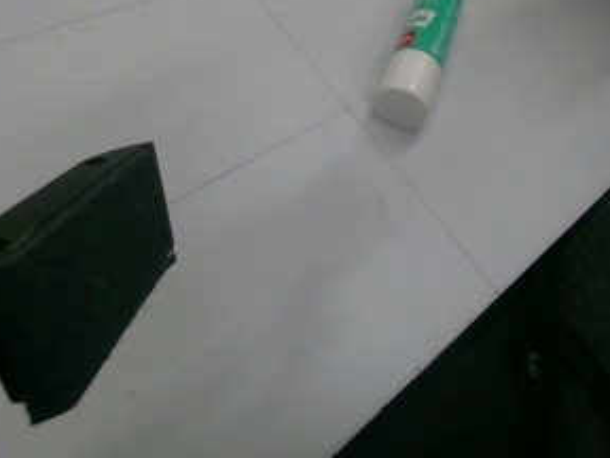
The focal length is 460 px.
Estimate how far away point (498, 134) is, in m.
0.235
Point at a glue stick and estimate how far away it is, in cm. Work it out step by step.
Location: (405, 92)
Opposite edges: (401, 36), (448, 52)
Apparent size = sqrt((448 - 401)**2 + (52 - 36)**2) = 50 px
Physical size ~ 2.3 cm
Distance = focal length * physical size / apparent size = 460 * 2.3 / 50 = 21.2 cm
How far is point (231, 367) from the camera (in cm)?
15.6
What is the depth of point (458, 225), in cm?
20.6
